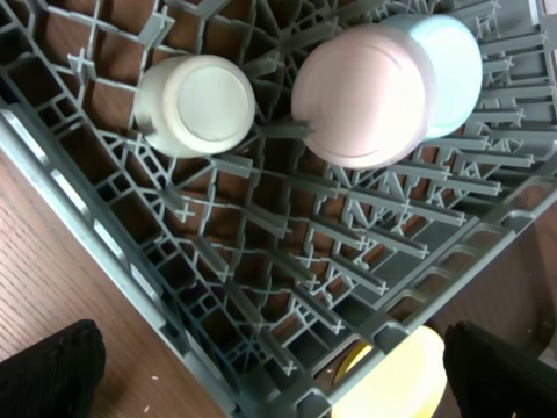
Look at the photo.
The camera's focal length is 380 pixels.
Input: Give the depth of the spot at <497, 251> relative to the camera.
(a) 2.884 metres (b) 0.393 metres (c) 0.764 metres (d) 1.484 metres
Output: b
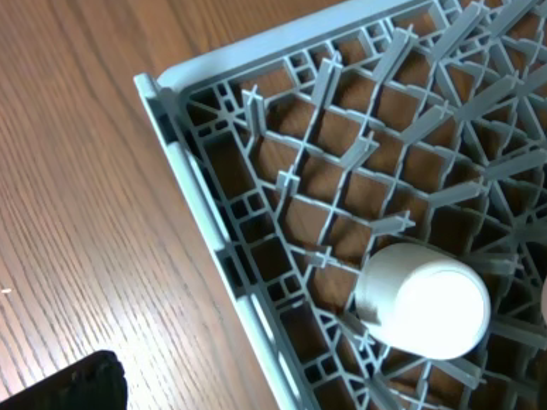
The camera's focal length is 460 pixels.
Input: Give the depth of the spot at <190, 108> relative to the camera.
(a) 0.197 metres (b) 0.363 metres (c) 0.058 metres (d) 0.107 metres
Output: b
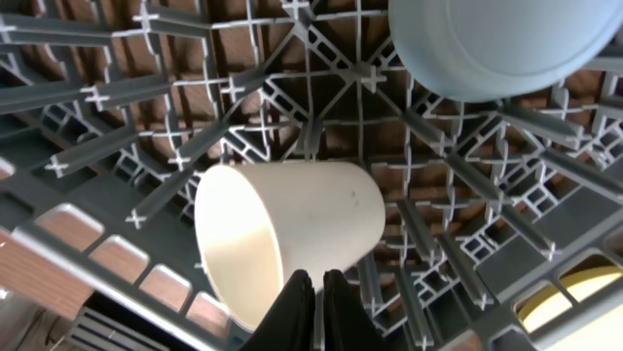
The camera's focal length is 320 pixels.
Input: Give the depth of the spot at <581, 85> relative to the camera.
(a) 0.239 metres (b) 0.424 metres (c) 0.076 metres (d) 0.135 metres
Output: a
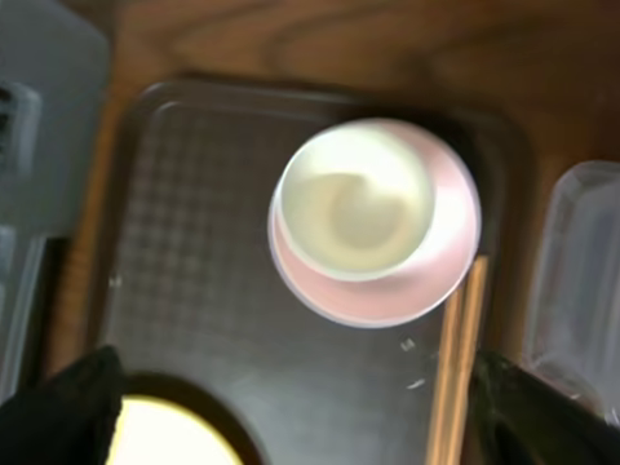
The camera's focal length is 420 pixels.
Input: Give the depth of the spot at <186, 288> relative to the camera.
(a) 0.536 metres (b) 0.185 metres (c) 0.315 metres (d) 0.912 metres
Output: c
